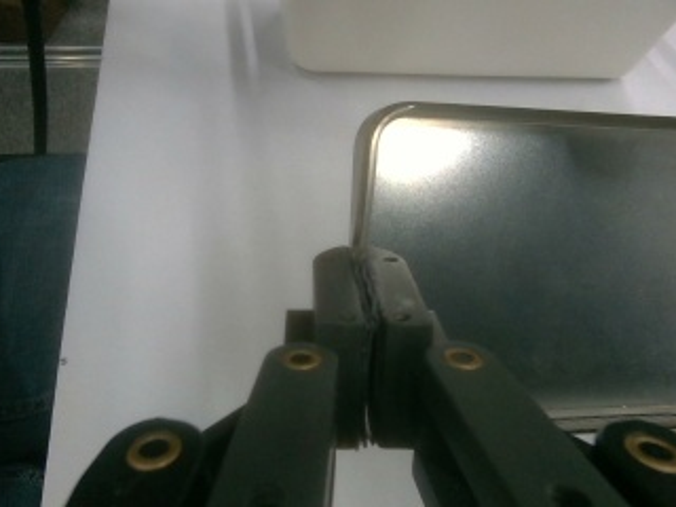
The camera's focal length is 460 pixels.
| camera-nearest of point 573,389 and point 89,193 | point 573,389 |
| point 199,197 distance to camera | 241 mm |
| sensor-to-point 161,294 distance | 210 mm |
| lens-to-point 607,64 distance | 338 mm |
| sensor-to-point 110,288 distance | 207 mm |
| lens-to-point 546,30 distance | 303 mm |
